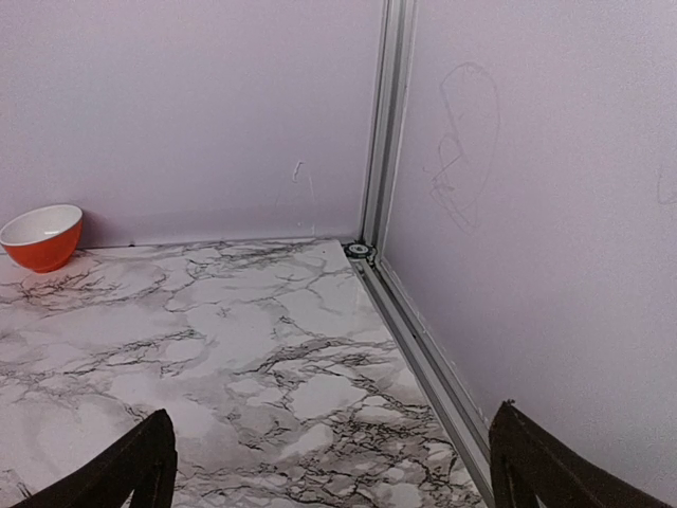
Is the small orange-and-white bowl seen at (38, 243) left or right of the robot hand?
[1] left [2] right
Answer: [1]
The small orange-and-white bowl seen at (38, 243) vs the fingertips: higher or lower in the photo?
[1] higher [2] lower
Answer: [1]
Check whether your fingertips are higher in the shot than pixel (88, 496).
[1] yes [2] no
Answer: [1]
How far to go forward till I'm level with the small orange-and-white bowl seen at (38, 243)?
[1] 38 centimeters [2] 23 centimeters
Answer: [2]
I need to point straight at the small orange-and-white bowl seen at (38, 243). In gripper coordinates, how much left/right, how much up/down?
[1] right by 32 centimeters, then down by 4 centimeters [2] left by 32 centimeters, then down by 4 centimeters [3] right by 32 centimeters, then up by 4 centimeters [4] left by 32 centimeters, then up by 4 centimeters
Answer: [2]
